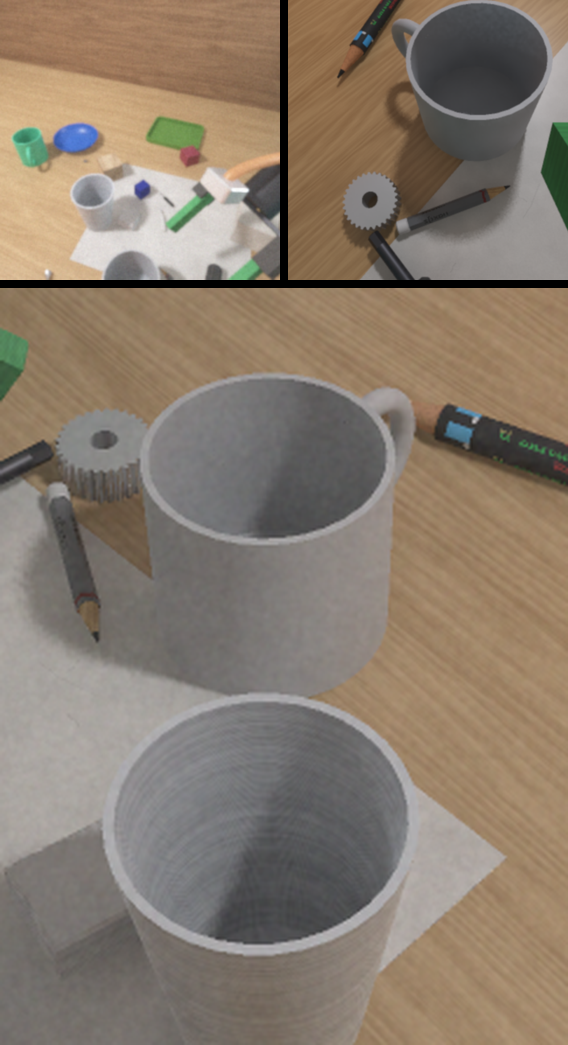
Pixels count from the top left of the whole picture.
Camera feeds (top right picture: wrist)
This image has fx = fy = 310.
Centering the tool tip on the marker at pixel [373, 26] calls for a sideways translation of 45 millimeters left.
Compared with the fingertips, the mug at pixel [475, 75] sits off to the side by 52 millimeters right.
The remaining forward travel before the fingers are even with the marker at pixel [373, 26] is 215 millimeters.
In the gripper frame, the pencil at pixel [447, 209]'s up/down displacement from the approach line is 110 millimeters down.
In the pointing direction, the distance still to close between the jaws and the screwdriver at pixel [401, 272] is 34 millimeters.
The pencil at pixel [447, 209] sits 227 millimeters from the camera.
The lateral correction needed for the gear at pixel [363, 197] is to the left.
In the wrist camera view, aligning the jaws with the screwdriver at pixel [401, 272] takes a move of 8 millimeters left and 129 millimeters down.
